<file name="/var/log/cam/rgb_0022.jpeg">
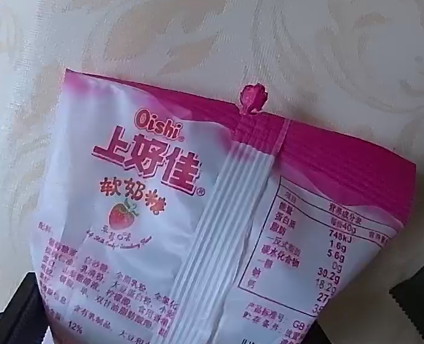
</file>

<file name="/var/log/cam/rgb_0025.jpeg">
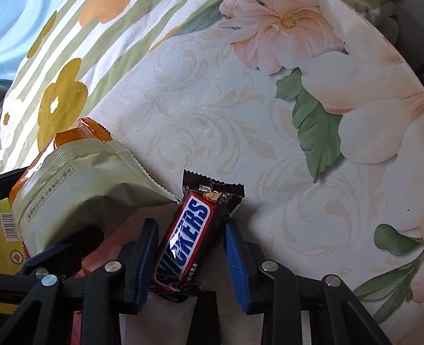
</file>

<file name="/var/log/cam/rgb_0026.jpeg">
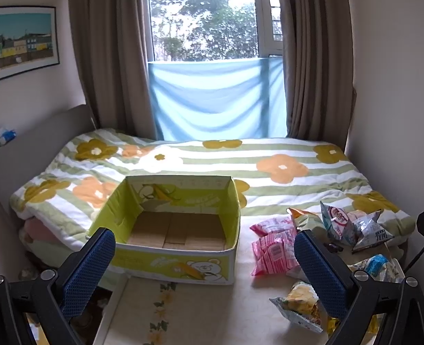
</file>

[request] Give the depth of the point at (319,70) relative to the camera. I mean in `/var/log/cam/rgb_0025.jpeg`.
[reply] around 11.9 centimetres
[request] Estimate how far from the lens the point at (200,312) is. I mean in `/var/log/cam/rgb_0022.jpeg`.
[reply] around 8.5 centimetres
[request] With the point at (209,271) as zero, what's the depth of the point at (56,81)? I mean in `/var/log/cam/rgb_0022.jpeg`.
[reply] around 2.5 centimetres
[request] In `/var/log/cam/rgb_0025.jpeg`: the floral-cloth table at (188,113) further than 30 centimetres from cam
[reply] no
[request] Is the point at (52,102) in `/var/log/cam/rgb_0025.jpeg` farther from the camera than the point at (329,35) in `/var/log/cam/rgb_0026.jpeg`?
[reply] no
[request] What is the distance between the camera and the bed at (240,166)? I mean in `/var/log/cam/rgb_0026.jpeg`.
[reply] around 127.8 centimetres
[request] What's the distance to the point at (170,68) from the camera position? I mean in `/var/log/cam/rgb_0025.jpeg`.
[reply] around 15.8 centimetres
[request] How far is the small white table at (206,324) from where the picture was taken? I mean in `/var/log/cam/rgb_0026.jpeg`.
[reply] around 36.8 centimetres
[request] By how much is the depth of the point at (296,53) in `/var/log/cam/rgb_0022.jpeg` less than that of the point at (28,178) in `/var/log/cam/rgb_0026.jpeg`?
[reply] 90.3 centimetres
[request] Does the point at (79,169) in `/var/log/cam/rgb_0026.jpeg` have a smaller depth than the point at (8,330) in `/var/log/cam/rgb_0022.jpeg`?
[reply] no
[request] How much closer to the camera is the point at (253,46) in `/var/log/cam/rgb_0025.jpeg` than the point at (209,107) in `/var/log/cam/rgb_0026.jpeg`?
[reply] 161.5 centimetres
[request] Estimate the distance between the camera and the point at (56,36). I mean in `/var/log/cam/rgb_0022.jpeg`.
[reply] around 10.8 centimetres
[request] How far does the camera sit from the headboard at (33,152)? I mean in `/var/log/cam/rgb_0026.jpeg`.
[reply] around 106.2 centimetres
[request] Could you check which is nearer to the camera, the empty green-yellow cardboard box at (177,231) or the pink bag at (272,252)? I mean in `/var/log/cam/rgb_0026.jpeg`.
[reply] the pink bag
